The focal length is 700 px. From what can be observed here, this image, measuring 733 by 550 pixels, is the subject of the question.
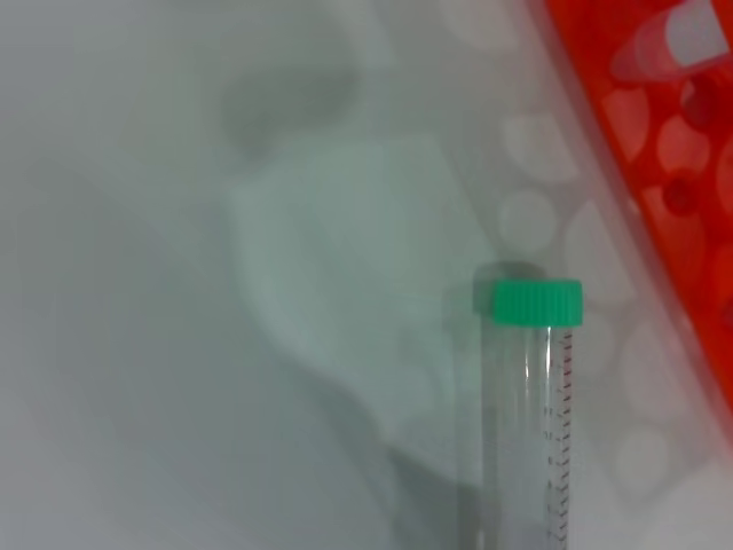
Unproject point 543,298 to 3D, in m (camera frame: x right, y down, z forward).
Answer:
(0.045, 0.005, 0.169)

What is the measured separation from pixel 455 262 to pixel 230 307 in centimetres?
5.7

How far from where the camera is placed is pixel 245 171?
16.1 cm

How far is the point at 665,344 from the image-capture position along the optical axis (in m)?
0.197

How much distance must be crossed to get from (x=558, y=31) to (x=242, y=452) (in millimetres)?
131

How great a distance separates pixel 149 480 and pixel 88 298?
4.2cm

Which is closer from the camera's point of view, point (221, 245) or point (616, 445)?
point (221, 245)

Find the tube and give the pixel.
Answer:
(527,435)

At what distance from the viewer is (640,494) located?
7.74 inches

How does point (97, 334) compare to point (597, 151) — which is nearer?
point (97, 334)

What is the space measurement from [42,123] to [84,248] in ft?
0.090

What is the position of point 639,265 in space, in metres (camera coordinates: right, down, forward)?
(0.077, -0.003, 0.194)

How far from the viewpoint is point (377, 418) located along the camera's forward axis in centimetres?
17.1

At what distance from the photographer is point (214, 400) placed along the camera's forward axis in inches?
6.28

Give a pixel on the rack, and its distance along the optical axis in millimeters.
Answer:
(641, 150), 185 millimeters

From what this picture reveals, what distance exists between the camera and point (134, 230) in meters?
0.154

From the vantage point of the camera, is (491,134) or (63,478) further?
(491,134)

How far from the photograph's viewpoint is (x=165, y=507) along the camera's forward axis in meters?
0.156

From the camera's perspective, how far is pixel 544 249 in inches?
7.26
